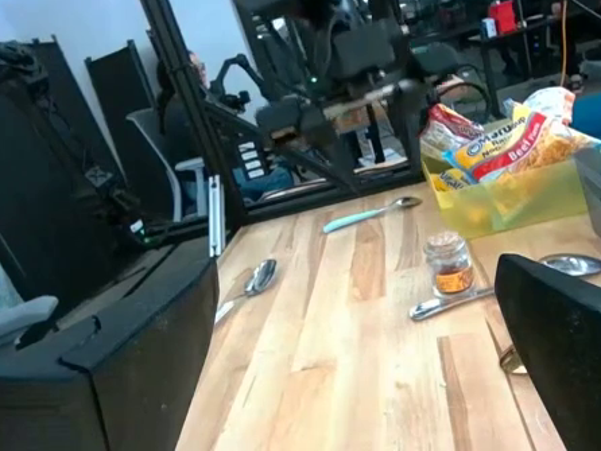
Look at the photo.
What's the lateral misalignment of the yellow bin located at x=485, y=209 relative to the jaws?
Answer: 0.169m to the right or so.
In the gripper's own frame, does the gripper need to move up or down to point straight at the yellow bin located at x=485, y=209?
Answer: The gripper should go down.
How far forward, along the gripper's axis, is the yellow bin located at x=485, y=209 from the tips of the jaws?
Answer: 0.371m forward.
